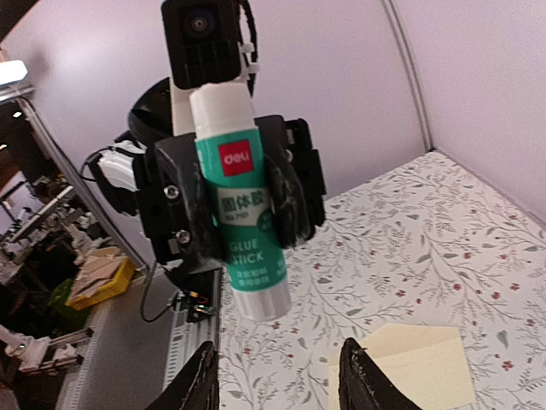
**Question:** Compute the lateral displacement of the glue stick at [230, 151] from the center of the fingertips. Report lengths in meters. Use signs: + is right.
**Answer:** -0.013

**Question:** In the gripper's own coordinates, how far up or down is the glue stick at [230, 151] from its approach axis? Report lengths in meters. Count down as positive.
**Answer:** -0.067

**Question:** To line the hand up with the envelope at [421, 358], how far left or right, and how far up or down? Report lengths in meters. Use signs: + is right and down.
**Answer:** 0.225, 0.280

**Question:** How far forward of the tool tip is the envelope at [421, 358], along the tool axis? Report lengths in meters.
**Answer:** 0.163

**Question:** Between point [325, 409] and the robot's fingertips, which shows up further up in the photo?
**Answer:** the robot's fingertips

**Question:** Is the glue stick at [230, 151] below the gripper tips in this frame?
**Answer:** no

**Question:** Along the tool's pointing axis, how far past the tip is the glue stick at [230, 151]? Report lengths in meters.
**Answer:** 0.013

